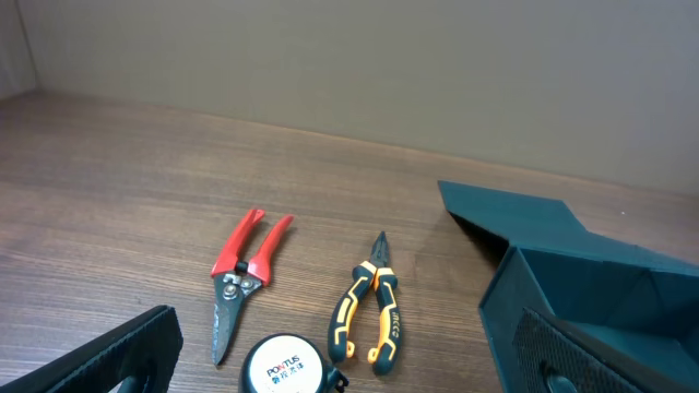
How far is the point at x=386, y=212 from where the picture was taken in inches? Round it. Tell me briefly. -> 18 in or so.
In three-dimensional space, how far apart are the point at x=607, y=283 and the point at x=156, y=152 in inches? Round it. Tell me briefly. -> About 21 in apart.
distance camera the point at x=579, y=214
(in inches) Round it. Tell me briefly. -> 20 in from the camera.
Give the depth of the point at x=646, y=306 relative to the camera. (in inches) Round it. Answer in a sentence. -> It's about 12 in away.
